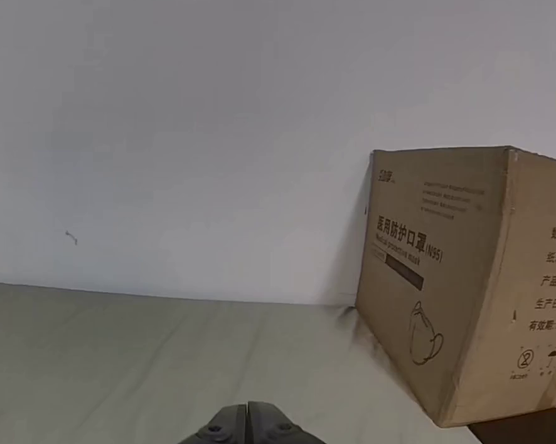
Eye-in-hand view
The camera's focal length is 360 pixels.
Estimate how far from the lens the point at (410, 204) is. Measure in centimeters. about 80.3 centimeters
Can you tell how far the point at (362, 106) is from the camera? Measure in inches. about 40.7 inches
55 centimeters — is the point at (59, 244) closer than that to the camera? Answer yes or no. no
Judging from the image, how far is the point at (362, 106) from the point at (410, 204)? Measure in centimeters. about 38.8 centimeters
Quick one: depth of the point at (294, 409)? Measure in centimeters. about 57.0 centimeters
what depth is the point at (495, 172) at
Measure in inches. about 19.5 inches
